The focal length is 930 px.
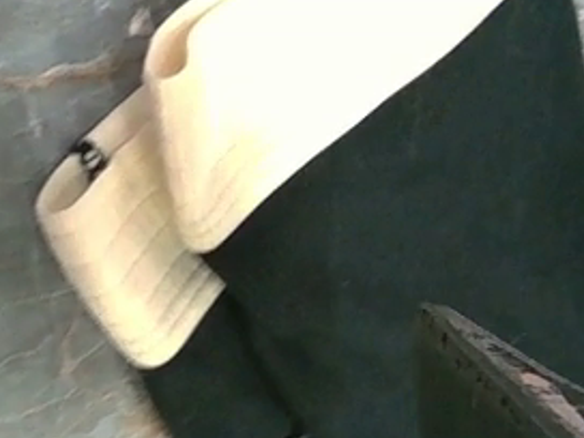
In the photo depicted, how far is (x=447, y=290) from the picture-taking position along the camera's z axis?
21.6cm

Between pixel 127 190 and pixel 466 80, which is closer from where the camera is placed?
pixel 127 190

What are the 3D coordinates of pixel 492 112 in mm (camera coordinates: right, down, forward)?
(44, -24, 217)

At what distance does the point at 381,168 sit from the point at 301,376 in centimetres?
4.5

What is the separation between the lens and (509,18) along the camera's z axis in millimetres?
213

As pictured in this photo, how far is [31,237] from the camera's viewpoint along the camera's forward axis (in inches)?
6.22

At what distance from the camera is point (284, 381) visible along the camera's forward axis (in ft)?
0.60

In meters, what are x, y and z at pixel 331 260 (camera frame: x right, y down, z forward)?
(0.007, 0.008, 0.187)

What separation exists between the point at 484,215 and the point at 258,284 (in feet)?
0.23

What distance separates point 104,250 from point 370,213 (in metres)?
0.06

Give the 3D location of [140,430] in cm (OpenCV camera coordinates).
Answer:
(-3.0, 4.2, 18.1)

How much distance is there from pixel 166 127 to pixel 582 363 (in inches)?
6.41

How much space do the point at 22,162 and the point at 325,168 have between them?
2.33 inches

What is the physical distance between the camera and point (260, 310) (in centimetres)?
17.6

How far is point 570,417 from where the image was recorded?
102 mm

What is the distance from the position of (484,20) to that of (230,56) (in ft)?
0.23

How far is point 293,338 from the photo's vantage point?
0.18 meters

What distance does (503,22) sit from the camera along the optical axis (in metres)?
0.21

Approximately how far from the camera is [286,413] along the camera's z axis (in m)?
0.19
